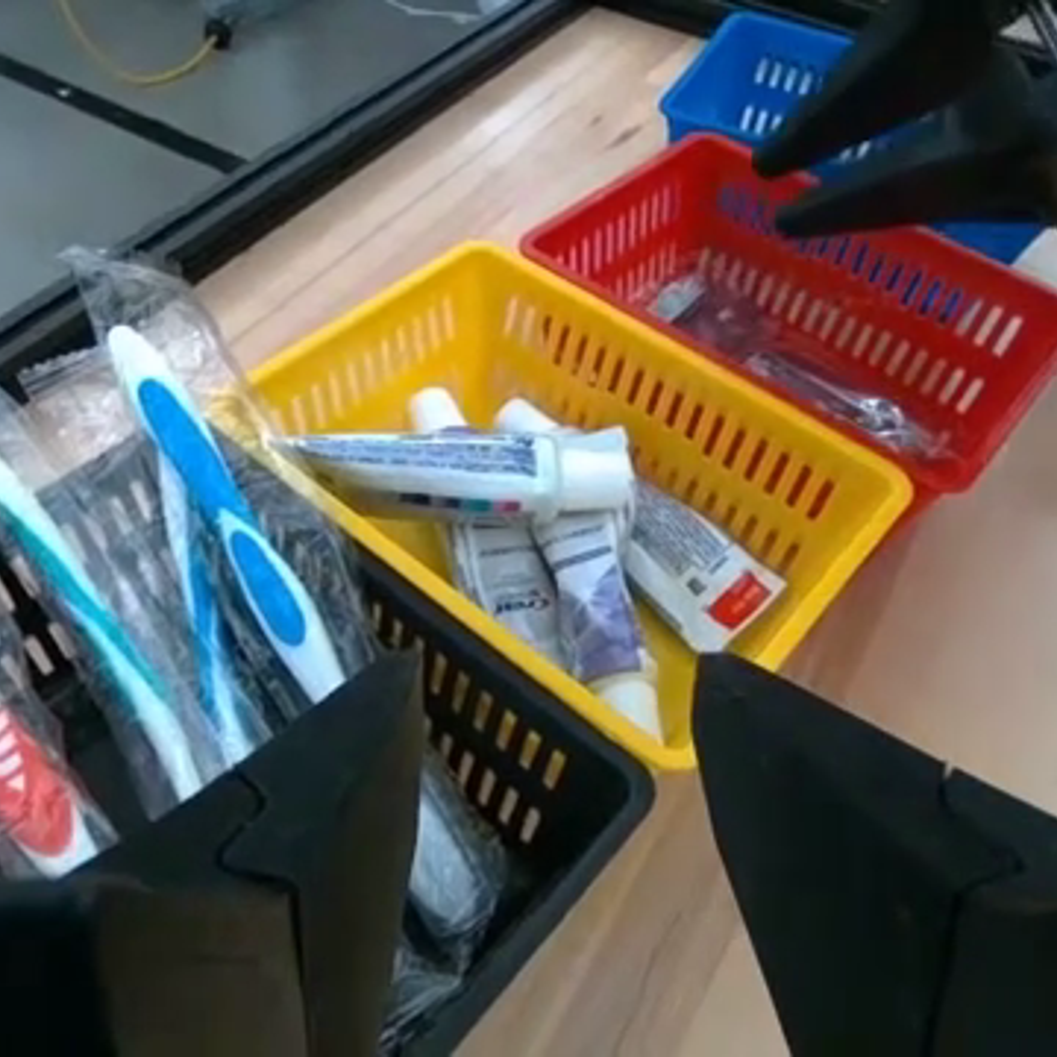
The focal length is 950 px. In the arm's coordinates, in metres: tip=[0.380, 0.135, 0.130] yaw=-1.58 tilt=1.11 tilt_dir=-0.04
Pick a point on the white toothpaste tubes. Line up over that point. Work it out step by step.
White toothpaste tubes: pixel (515, 471)
Spot straight below the gripper: (502, 964)
Gap right in the picture: about 0.004 m
Gap up in the picture: about 0.126 m
Picture right, in the arm's axes = (cos(yaw), sin(yaw)) = (cos(-1.58), sin(-1.58)) = (-0.009, -1.000)
Picture up, in the arm's axes = (-sin(yaw), cos(yaw)) = (1.000, -0.009)
Move = gap right * picture right + gap up * picture up = 0.004 * (-0.009, -1.000) + 0.126 * (1.000, -0.009) = (0.126, -0.005) m
Target = tip + move = (0.380, 0.135) + (0.126, -0.005) = (0.506, 0.130) m
Distance to move = sqrt(0.126^2 + (-0.005)^2) = 0.126 m
Already lined up (within 0.02 m)? 0.126 >= 0.02, so no
